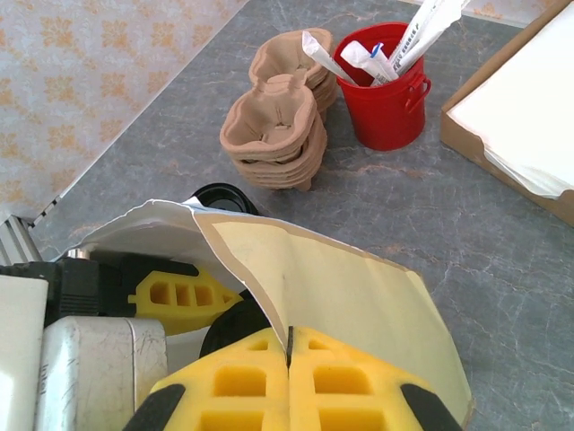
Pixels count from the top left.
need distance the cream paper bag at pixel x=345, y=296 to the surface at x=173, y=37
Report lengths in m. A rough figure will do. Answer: 0.76 meters
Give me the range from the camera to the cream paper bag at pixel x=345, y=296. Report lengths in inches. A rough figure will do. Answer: 5 inches
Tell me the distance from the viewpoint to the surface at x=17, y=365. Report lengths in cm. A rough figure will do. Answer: 7 centimeters
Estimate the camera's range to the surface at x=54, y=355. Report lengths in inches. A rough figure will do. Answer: 3 inches
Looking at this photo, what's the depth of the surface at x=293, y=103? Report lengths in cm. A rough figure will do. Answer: 41 centimeters
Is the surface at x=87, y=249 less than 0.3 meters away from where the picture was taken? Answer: Yes
